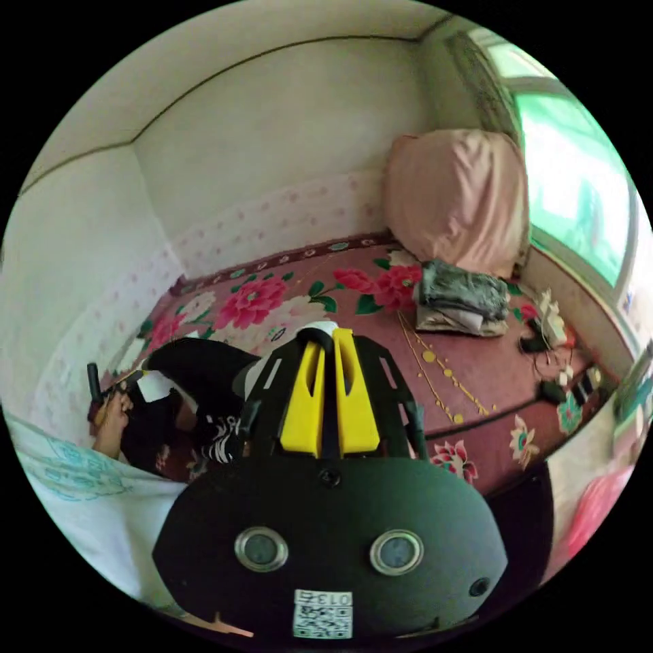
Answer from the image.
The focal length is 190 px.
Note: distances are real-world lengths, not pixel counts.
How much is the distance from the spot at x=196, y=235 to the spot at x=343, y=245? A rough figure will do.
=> 1.66 meters
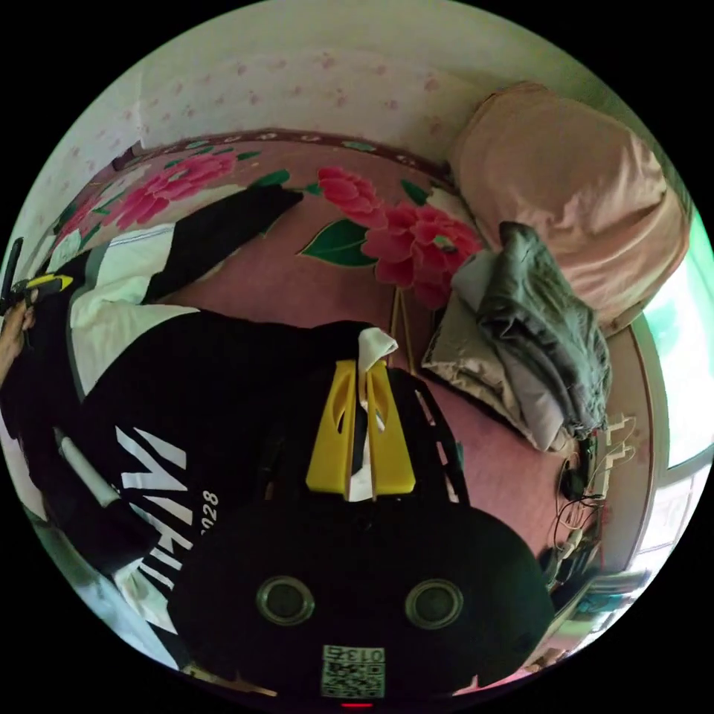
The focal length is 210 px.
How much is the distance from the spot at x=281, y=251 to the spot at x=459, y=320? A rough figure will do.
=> 0.37 meters
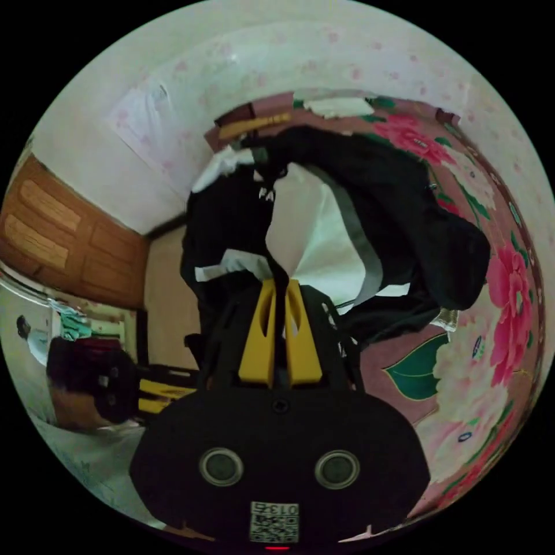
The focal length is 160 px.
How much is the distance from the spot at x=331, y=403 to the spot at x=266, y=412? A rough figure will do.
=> 0.02 meters
